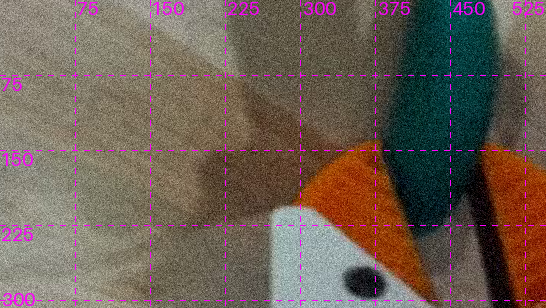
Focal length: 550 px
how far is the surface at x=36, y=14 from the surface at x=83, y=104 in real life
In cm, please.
2.1 centimetres
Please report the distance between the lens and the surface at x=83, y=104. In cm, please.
12.6 centimetres
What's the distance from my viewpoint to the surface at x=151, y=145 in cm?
13.3 centimetres
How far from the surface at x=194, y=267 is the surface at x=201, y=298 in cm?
1.0 centimetres
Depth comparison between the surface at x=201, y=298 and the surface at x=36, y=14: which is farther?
The surface at x=201, y=298
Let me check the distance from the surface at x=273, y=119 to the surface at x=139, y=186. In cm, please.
3.8 centimetres
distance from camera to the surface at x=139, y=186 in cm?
13.6 centimetres
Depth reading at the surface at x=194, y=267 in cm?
14.6 centimetres
